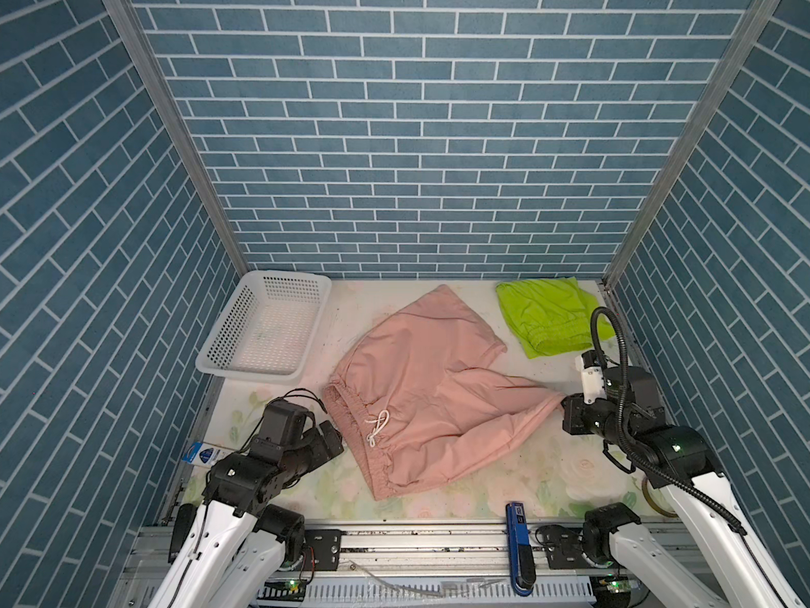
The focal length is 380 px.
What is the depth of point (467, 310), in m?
1.17
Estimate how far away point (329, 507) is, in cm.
80.6
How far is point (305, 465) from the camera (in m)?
0.65
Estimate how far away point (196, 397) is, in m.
0.98
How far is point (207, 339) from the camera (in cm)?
96.8
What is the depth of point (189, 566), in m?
0.45
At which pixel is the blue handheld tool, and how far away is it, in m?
(516, 514), 0.765 m
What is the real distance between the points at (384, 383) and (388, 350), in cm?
12.1
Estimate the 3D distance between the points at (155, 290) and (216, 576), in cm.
61.4
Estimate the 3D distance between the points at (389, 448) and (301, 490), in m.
0.21
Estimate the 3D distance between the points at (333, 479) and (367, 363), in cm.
29.5
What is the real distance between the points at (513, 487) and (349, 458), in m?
0.37
